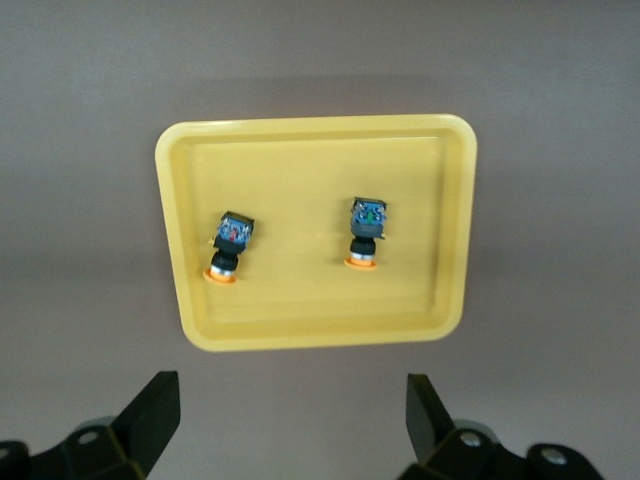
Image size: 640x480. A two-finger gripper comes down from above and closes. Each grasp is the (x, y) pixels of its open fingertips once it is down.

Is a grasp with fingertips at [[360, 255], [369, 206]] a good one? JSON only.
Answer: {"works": false, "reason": "too_narrow"}

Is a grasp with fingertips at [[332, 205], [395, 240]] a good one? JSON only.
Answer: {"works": true}

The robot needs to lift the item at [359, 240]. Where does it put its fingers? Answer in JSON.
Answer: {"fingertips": [[339, 228], [390, 233]]}

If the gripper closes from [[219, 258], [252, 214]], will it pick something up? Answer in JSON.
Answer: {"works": false, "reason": "finger_hits_object"}

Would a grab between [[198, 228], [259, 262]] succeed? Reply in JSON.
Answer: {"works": true}

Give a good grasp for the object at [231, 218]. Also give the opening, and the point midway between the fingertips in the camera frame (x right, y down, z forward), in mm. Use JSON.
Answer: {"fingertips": [[207, 238], [253, 254]], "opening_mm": 55, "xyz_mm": [-106, 6, 448]}

